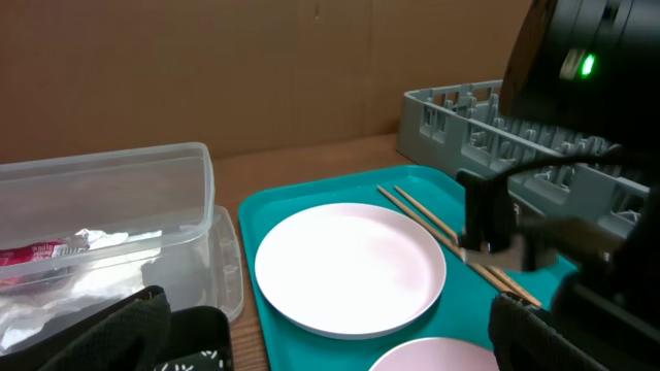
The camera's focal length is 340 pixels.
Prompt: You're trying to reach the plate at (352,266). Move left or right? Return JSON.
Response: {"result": "right"}

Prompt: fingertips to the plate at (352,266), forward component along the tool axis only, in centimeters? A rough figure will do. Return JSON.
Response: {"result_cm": 20}

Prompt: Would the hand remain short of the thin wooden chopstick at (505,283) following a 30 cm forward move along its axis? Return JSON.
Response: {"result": false}

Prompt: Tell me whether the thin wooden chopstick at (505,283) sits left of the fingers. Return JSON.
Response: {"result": false}

